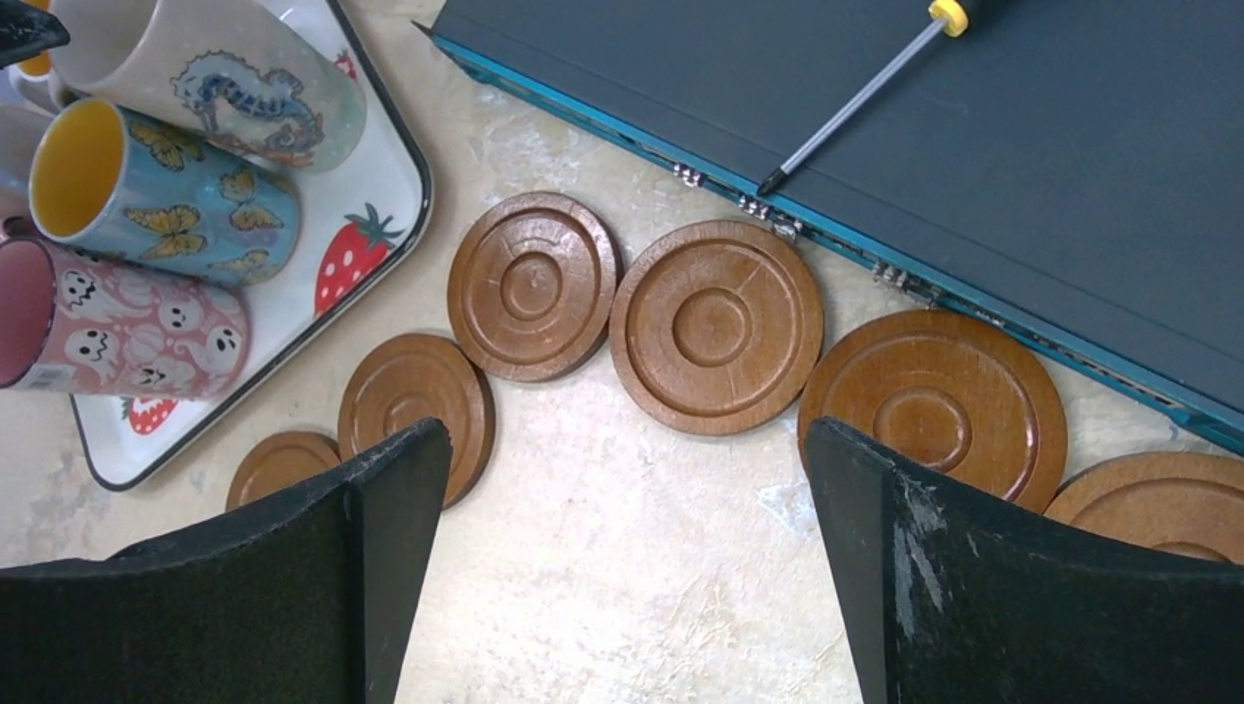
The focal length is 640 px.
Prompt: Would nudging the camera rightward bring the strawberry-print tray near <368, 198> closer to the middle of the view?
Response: no

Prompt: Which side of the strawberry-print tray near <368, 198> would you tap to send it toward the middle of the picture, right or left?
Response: left

